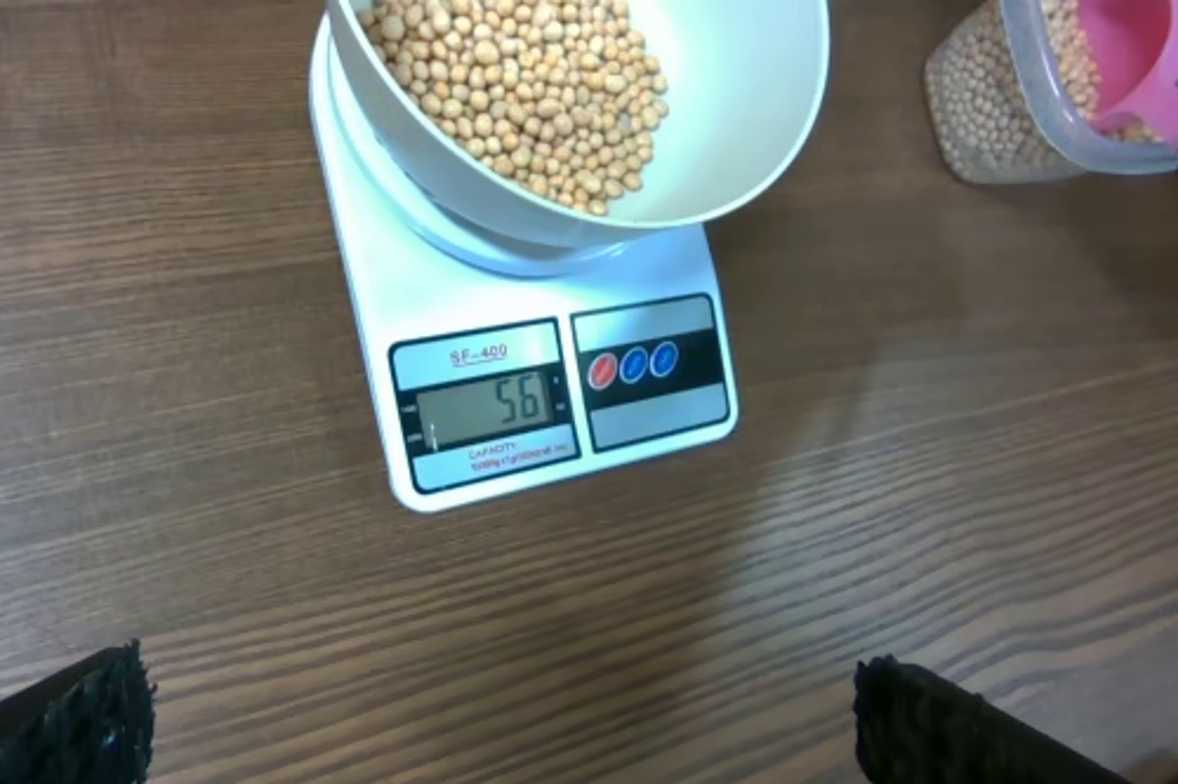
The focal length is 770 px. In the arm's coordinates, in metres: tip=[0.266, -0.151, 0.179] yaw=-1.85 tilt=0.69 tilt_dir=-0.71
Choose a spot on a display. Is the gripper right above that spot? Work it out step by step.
Display: at (503, 403)
Where the gripper would land: (341, 600)
Offset right in the picture ≈ 0.053 m
Offset up in the picture ≈ 0.071 m
Picture right, in the arm's axes = (cos(yaw), sin(yaw)) = (cos(-1.85), sin(-1.85)) = (-0.276, -0.961)
Picture up, in the arm's axes = (-sin(yaw), cos(yaw)) = (0.961, -0.276)
Move = offset right × picture right + offset up × picture up = 0.053 × (-0.276, -0.961) + 0.071 × (0.961, -0.276) = (0.054, -0.071) m
Target = tip + move = (0.266, -0.151) + (0.054, -0.071) = (0.320, -0.222) m
Distance to move = √(0.054² + (-0.071)²) = 0.089 m
Lined up (within 0.02 m)? 0.089 ≥ 0.02, so no
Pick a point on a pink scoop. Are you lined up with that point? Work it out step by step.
Pink scoop: at (1150, 69)
Where the gripper would land: (341, 600)
Offset right in the picture ≈ 0.348 m
Offset up in the picture ≈ 0.241 m
Picture right, in the arm's axes = (cos(yaw), sin(yaw)) = (cos(-1.85), sin(-1.85)) = (-0.276, -0.961)
Picture up, in the arm's axes = (-sin(yaw), cos(yaw)) = (0.961, -0.276)
Move = offset right × picture right + offset up × picture up = 0.348 × (-0.276, -0.961) + 0.241 × (0.961, -0.276) = (0.136, -0.401) m
Target = tip + move = (0.266, -0.151) + (0.136, -0.401) = (0.402, -0.552) m
Distance to move = √(0.136² + (-0.401)²) = 0.423 m
Lined up (within 0.02 m)? 0.423 ≥ 0.02, so no
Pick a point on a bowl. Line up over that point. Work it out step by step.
Bowl: at (738, 48)
Where the gripper would land: (341, 600)
Offset right in the picture ≈ 0.126 m
Offset up in the picture ≈ 0.200 m
Picture right, in the arm's axes = (cos(yaw), sin(yaw)) = (cos(-1.85), sin(-1.85)) = (-0.276, -0.961)
Picture up, in the arm's axes = (-sin(yaw), cos(yaw)) = (0.961, -0.276)
Move = offset right × picture right + offset up × picture up = 0.126 × (-0.276, -0.961) + 0.200 × (0.961, -0.276) = (0.157, -0.176) m
Target = tip + move = (0.266, -0.151) + (0.157, -0.176) = (0.423, -0.327) m
Distance to move = √(0.157² + (-0.176)²) = 0.236 m
Already lined up (within 0.02 m)? 0.236 ≥ 0.02, so no
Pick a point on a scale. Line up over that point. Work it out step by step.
Scale: at (550, 349)
Where the gripper would land: (341, 600)
Offset right in the picture ≈ 0.072 m
Offset up in the picture ≈ 0.094 m
Picture right, in the arm's axes = (cos(yaw), sin(yaw)) = (cos(-1.85), sin(-1.85)) = (-0.276, -0.961)
Picture up, in the arm's axes = (-sin(yaw), cos(yaw)) = (0.961, -0.276)
Move = offset right × picture right + offset up × picture up = 0.072 × (-0.276, -0.961) + 0.094 × (0.961, -0.276) = (0.070, -0.095) m
Target = tip + move = (0.266, -0.151) + (0.070, -0.095) = (0.336, -0.246) m
Distance to move = √(0.070² + (-0.095)²) = 0.118 m
Already lined up (within 0.02 m)? 0.118 ≥ 0.02, so no
